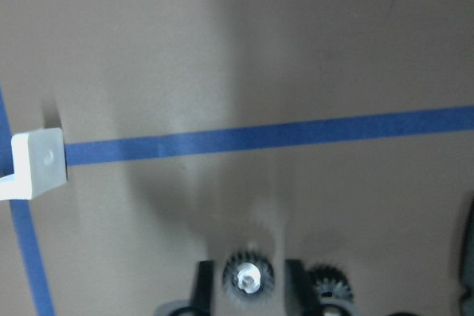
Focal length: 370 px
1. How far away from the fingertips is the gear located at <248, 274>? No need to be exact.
0.01 meters
